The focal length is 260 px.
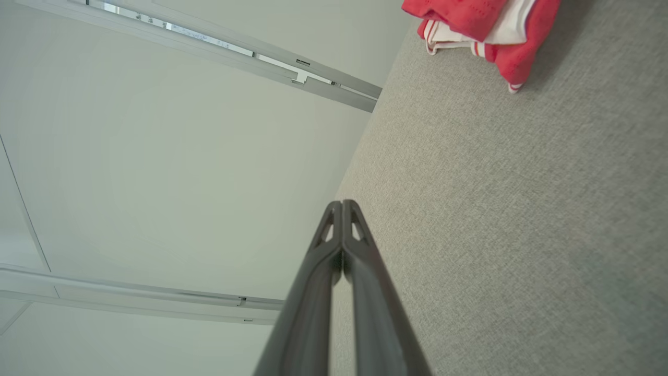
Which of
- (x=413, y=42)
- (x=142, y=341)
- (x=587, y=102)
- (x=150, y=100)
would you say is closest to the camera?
(x=587, y=102)

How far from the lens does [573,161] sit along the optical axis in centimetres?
13.1

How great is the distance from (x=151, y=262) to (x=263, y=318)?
0.52m

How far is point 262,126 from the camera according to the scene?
74.7cm

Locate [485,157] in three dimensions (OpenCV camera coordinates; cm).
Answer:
(10.8, -2.0, 18.3)

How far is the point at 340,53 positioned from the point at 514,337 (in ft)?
2.20

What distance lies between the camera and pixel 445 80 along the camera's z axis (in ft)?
0.80

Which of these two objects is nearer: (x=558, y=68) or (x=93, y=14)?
(x=558, y=68)

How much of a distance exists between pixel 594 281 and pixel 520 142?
85mm

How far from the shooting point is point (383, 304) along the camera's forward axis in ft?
0.20

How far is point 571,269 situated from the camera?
4.89 inches

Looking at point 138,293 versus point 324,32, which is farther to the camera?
point 138,293

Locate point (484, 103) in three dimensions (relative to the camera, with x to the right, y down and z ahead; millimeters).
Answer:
(114, -62, 194)

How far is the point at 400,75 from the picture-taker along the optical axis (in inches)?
13.90

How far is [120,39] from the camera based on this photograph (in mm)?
592

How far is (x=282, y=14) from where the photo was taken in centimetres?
59.8

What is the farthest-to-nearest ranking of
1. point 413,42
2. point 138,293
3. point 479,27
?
point 138,293 > point 413,42 > point 479,27

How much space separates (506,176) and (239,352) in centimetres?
132.3

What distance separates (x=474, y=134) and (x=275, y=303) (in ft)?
3.97

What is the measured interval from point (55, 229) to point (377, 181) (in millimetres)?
1247

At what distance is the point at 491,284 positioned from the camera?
16.1cm

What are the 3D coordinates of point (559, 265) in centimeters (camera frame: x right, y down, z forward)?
(11.7, 4.1, 12.9)

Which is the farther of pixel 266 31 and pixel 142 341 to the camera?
pixel 142 341
